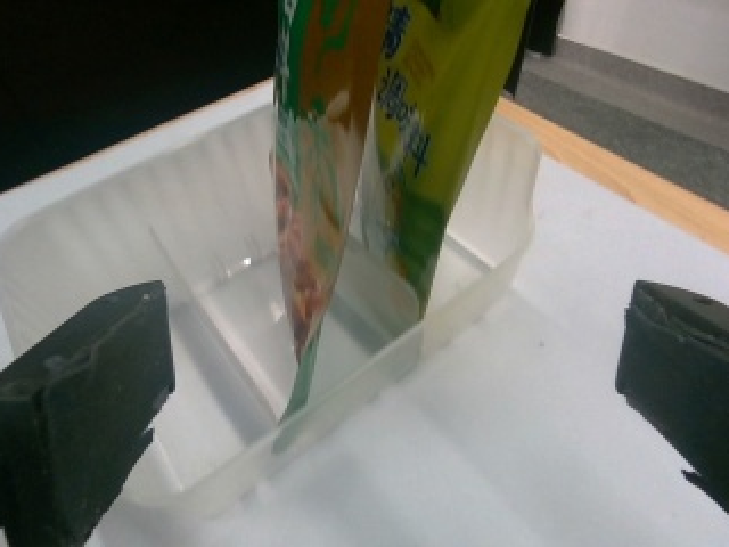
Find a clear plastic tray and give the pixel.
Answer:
(213, 297)

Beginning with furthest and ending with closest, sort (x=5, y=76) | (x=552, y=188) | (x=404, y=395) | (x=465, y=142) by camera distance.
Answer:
(x=5, y=76)
(x=552, y=188)
(x=404, y=395)
(x=465, y=142)

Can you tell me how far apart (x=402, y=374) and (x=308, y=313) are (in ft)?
0.276

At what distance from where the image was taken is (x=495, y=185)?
27.2 centimetres

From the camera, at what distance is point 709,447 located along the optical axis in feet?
0.238

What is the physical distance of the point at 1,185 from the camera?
3.559 ft

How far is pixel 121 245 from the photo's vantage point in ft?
0.853

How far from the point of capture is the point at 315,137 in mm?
153

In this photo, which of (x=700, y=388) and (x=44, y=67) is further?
(x=44, y=67)

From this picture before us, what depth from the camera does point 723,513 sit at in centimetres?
20.9

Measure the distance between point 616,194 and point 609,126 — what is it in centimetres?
133.0

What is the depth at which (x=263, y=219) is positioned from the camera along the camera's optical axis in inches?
12.17

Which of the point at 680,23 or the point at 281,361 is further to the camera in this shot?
the point at 680,23

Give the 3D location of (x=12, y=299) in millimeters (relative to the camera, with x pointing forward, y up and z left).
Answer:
(202, -11, 147)

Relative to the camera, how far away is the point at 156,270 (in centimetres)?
28.0

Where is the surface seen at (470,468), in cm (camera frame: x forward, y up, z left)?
(22.8, -8.9, -4.8)

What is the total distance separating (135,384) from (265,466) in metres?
0.152
